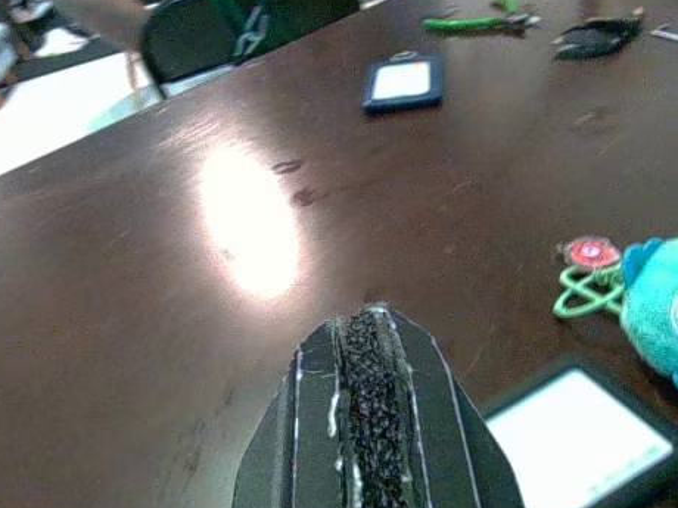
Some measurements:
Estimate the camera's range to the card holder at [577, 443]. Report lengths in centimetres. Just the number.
21.8
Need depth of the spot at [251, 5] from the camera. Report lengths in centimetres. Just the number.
95.4
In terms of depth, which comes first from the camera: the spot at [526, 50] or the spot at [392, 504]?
spot at [392, 504]
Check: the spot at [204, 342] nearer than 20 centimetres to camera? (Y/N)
N
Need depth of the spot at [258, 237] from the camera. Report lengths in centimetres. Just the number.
39.8
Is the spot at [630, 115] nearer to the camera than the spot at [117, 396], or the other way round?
spot at [117, 396]
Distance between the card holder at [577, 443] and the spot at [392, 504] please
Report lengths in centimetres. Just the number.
17.4
